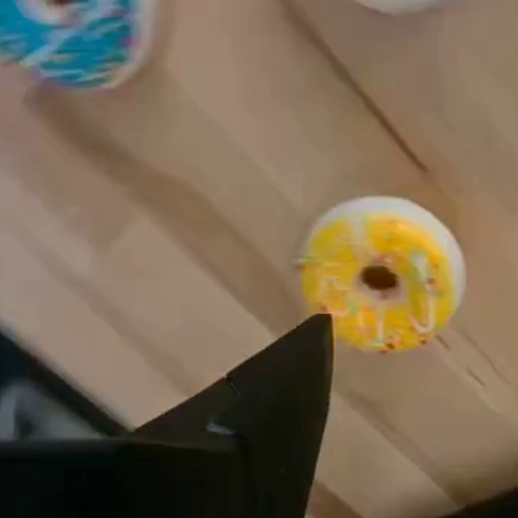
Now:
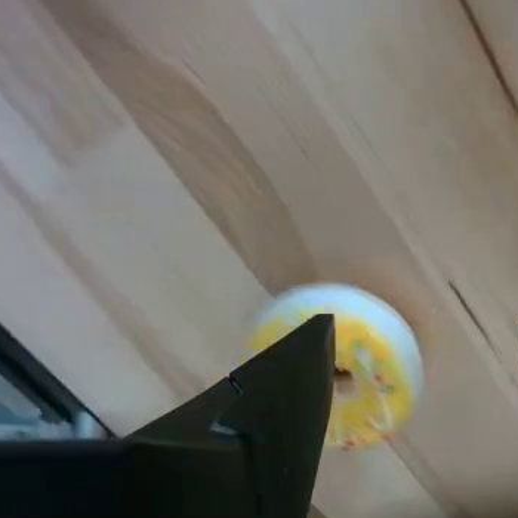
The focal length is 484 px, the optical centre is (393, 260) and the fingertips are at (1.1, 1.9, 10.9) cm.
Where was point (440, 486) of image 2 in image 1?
[439, 470]
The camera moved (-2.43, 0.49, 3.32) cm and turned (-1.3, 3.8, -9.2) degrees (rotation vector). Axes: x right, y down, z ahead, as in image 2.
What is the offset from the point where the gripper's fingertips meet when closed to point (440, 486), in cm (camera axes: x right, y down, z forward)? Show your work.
In image 1: (439, 470)
Lens distortion: small
With the camera's turn undone = (439, 470) rotated by (1.3, -3.8, 9.2) degrees = (374, 459)
Disparity in x = 374 - 440 = -66 px
Pixels from centre = 374 - 393 = -19 px
Depth = (focal length * move right - pixels from centre * move ahead) / disparity = (484 * (-2.43) - (-19) * 3.32) / (-66) = (-1176.12 - (-63.08)) / (-66) = -1113.04 / (-66) = 16.9 cm
Right of the camera = (x - centre x) * depth / focal length = (440 - 393) * 16.9 / 484 = 1.6 cm
Down from the camera = (y - centre y) * depth / focal length = (486 - 260) * 16.9 / 484 = 7.9 cm
Offset = (right, down, depth) - fingertips = (1.6, 7.9, 16.9) - (1.1, 1.9, 10.9) = (0.5, 6.0, 6.0) cm
Is that point where the fingertips would close? no
